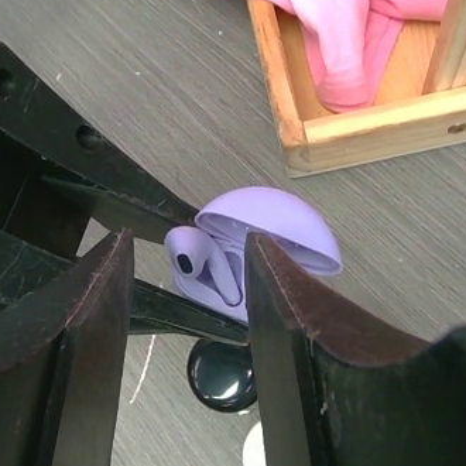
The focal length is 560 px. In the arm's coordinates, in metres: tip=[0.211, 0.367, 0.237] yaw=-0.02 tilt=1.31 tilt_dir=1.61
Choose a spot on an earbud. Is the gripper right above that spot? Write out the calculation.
Earbud: at (198, 259)
Going straight down, the gripper lands at: (203, 264)
Offset right in the image ≈ -0.001 m
Offset up in the image ≈ 0.001 m
Image right, in the arm's axes = (cos(yaw), sin(yaw)) = (cos(-0.02), sin(-0.02)) = (1.000, -0.020)
Image up, in the arm's axes = (-sin(yaw), cos(yaw)) = (0.020, 1.000)
Move = offset right · image right + offset up · image up = -0.001 · (1.000, -0.020) + 0.001 · (0.020, 1.000) = (-0.001, 0.001) m
Goal = tip + move = (0.211, 0.367) + (-0.001, 0.001) = (0.210, 0.368) m
Length of the move = √((-0.001)² + 0.001²) = 0.001 m
Lined up (within 0.02 m)? 0.001 < 0.02, so yes
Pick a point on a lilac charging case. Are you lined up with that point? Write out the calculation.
Lilac charging case: at (270, 212)
Going straight down, the gripper lands at: (203, 264)
Offset right in the image ≈ 0.022 m
Offset up in the image ≈ 0.012 m
Image right, in the arm's axes = (cos(yaw), sin(yaw)) = (cos(-0.02), sin(-0.02)) = (1.000, -0.020)
Image up, in the arm's axes = (-sin(yaw), cos(yaw)) = (0.020, 1.000)
Move = offset right · image right + offset up · image up = 0.022 · (1.000, -0.020) + 0.012 · (0.020, 1.000) = (0.022, 0.012) m
Goal = tip + move = (0.211, 0.367) + (0.022, 0.012) = (0.233, 0.379) m
Length of the move = √(0.022² + 0.012²) = 0.025 m
Lined up (within 0.02 m)? 0.025 ≥ 0.02, so no
